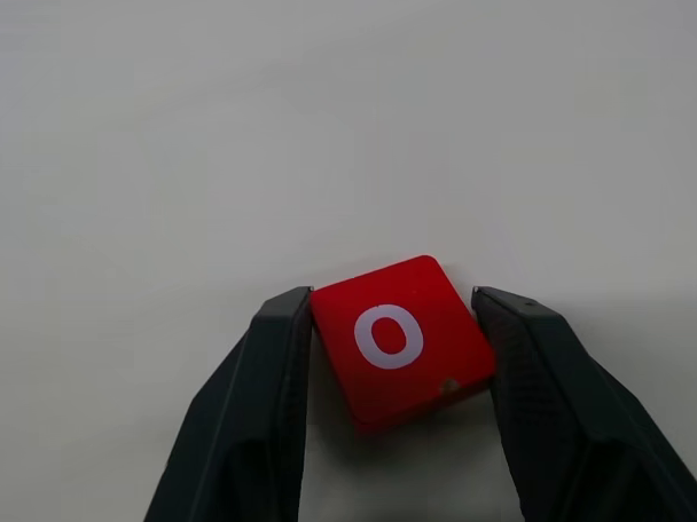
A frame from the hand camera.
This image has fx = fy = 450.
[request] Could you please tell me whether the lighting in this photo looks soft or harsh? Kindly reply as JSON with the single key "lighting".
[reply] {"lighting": "soft"}
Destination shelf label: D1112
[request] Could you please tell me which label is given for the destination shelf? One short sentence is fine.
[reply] The destination shelf label is D1112.
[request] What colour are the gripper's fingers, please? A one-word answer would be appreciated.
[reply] Black
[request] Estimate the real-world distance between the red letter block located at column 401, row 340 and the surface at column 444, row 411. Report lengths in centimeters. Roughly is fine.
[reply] Around 2cm, point to point.
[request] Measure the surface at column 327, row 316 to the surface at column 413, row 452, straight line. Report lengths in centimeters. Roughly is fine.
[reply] About 3cm apart.
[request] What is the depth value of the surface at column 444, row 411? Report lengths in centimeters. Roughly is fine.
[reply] Its depth is about 10cm.
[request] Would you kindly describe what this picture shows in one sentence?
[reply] Two dark gripper fingers are positioned on either side of a red block marked with a white ring-shaped character, against a plain pale surface.
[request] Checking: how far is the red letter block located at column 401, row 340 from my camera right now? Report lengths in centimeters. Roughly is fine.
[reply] It's 9cm away.
